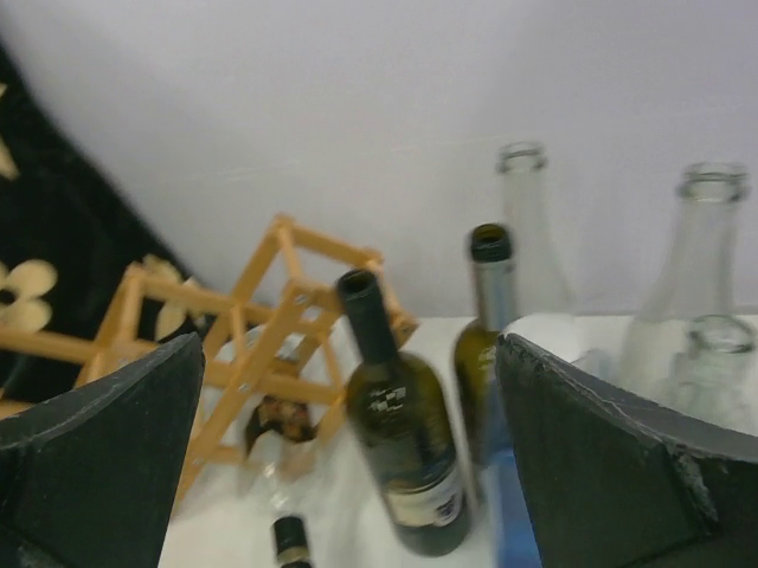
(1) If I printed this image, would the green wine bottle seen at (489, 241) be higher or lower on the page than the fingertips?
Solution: higher
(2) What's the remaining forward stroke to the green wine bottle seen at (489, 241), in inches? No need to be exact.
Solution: 6
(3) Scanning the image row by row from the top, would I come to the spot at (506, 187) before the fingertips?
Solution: yes
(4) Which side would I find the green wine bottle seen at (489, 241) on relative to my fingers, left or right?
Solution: right
